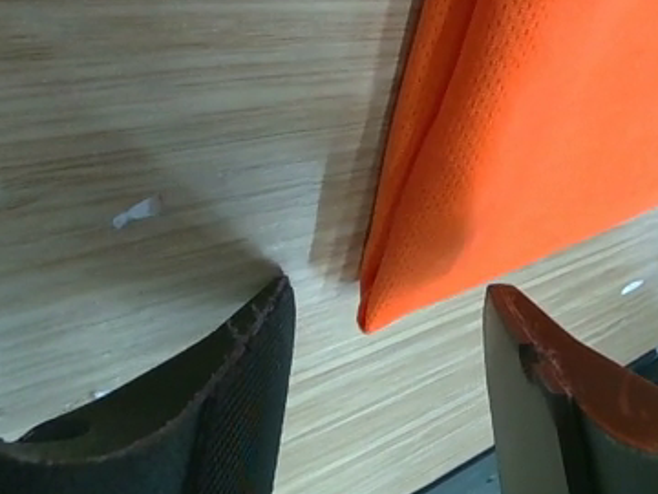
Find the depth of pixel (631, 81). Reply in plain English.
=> Relative to the camera, pixel (631, 81) sits at a depth of 15.7 cm.
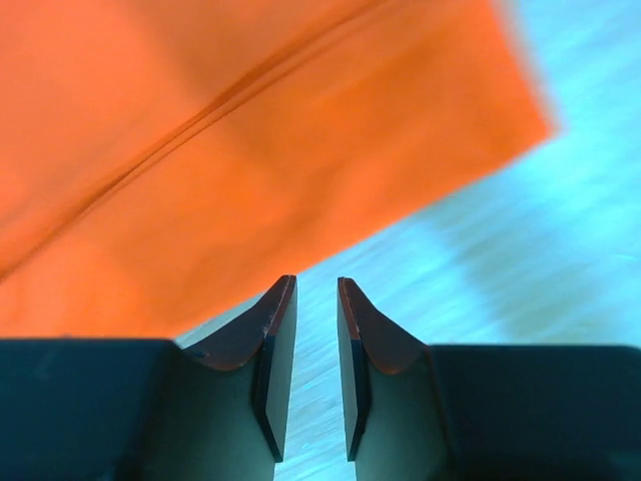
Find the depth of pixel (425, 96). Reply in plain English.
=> Relative to the camera, pixel (425, 96) sits at a depth of 19.5 cm.
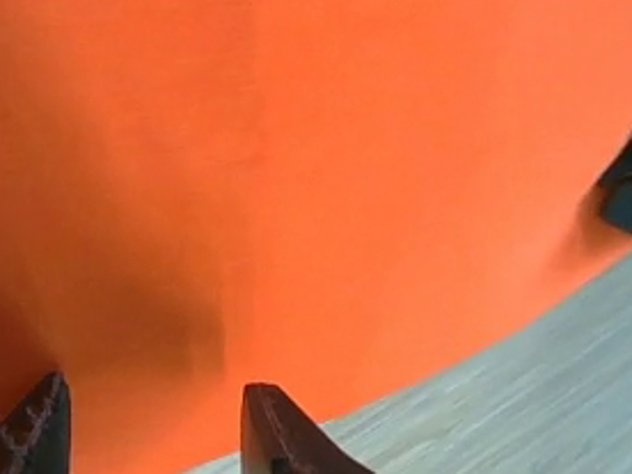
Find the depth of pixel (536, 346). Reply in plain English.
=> Relative to the camera, pixel (536, 346) sits at a depth of 29.4 cm.
